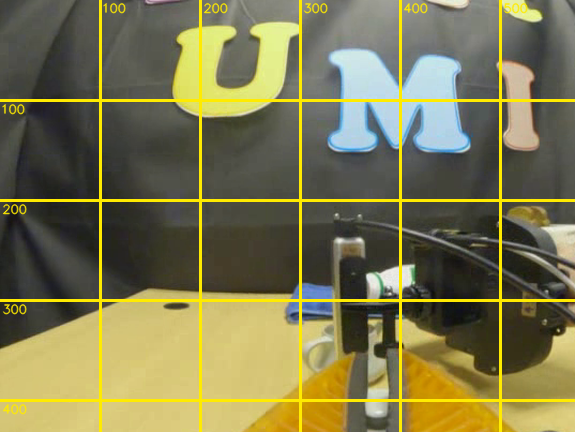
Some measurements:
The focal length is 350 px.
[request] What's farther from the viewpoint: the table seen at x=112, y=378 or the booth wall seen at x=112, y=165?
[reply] the booth wall
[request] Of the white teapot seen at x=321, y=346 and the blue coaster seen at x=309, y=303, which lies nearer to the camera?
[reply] the white teapot
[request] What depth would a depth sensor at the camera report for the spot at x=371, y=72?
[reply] about 82.1 cm
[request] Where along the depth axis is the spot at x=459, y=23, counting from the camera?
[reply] about 82.0 cm
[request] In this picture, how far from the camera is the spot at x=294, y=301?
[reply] about 66.8 cm
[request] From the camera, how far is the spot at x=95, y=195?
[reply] about 82.2 cm
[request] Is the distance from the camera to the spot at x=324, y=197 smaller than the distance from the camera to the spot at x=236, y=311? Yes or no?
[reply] no
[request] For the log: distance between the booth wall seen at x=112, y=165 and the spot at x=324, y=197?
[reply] about 57.3 cm
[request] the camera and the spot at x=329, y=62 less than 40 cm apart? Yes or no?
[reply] no
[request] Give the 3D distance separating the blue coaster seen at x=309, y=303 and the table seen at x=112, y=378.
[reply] about 39.8 cm
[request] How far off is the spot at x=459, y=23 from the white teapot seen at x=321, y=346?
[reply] about 109.4 cm
